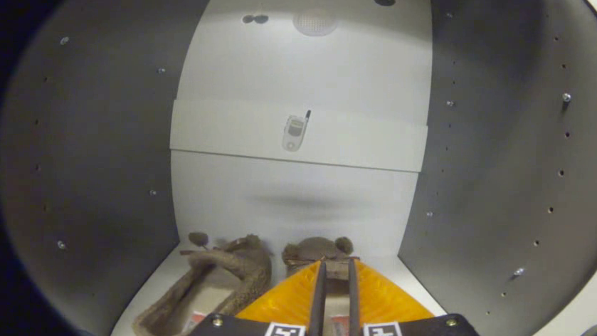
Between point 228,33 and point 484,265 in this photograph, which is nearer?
point 484,265

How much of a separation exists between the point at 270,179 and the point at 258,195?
0.095 ft

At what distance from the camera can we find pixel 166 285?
204 mm

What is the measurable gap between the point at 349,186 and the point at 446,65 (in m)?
0.229

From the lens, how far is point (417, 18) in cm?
25.5

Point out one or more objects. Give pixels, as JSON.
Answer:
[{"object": "cabinet floor", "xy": [132, 306]}]

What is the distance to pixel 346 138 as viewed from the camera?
288 mm

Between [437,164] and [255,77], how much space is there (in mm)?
258

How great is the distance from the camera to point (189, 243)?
31.2 centimetres

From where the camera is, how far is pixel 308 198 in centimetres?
30.2

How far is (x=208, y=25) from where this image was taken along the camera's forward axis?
0.257 m

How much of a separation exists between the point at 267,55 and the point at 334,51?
8.6cm

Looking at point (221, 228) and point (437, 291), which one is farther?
point (221, 228)

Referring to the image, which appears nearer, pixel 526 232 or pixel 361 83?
pixel 526 232

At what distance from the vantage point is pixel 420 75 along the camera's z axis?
271 mm

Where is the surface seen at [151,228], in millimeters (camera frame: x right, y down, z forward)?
(-187, 82, 238)

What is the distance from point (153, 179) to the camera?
0.813 ft

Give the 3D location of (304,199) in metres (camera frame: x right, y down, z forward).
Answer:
(0.008, 0.047, 0.302)
